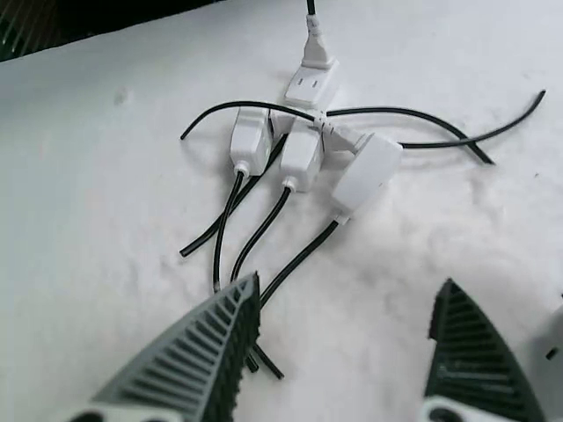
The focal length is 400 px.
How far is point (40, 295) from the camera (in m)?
0.26
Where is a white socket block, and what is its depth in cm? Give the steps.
Position in the image: (251, 140)
Edge pixels: (249, 175), (253, 108)
Span in the image = √((253 - 249)² + (175 - 108)²) = 67 px
Physical span ≈ 4.6 cm
Depth = focal length · physical span / span in the image = 400 · 4.6 / 67 = 27.5 cm
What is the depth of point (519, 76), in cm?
28.0
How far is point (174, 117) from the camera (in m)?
0.33
